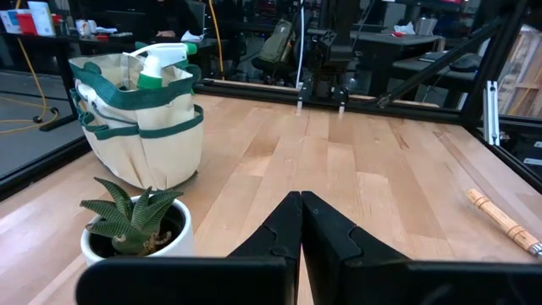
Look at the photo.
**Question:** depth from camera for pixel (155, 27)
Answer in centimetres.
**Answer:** 237 centimetres

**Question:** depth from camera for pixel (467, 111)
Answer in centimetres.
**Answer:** 68 centimetres

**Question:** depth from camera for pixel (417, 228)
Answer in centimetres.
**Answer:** 34 centimetres

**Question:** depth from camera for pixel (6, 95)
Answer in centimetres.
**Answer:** 325 centimetres

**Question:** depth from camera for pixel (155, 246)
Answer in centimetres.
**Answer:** 21 centimetres

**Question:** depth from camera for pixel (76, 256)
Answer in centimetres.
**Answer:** 27 centimetres

